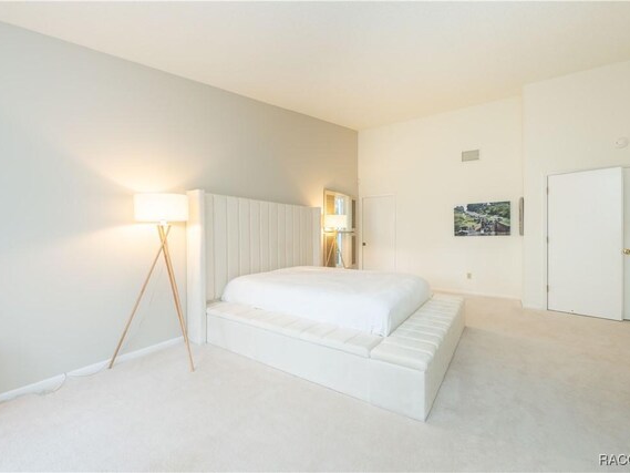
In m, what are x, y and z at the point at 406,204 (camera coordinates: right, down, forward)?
(1.78, -0.62, 5.66)

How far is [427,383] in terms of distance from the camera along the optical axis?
183 cm

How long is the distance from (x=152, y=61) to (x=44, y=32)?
78 centimetres

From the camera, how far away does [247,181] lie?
397 centimetres

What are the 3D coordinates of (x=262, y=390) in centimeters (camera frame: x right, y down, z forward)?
(-38, 113, 220)

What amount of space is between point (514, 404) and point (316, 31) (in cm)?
334

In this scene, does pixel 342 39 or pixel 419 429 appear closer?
pixel 419 429

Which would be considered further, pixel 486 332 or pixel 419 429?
pixel 486 332

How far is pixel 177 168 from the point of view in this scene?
3270 mm

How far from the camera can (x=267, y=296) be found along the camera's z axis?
2973mm

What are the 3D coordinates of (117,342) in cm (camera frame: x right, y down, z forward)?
(-181, 98, 282)

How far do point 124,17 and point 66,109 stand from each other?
0.89m

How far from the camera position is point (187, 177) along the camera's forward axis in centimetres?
336

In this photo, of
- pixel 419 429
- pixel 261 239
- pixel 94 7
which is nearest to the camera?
pixel 419 429

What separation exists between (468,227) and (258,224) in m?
3.53

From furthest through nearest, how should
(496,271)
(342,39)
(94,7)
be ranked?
(496,271)
(342,39)
(94,7)

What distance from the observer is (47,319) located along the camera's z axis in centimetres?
246

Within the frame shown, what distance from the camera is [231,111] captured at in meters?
3.80

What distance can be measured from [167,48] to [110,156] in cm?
115

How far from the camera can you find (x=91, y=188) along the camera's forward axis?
268 cm

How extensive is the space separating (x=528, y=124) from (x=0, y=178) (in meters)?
5.71

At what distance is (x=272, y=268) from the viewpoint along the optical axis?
4.06 meters
